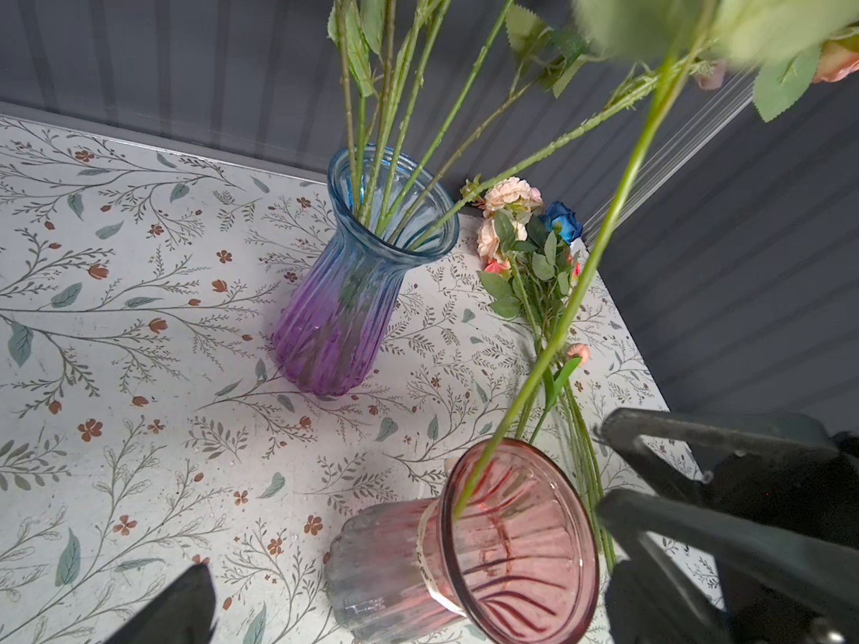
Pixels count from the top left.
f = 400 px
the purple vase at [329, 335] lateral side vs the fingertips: left
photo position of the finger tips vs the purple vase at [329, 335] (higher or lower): lower
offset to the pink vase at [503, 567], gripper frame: right by 2.4 inches, then down by 5.4 inches, then forward by 4.3 inches
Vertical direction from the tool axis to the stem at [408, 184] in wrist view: up
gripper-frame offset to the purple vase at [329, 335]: left by 2.7 inches, then down by 2.1 inches, then forward by 10.2 inches
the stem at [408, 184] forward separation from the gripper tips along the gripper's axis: 10.3 inches
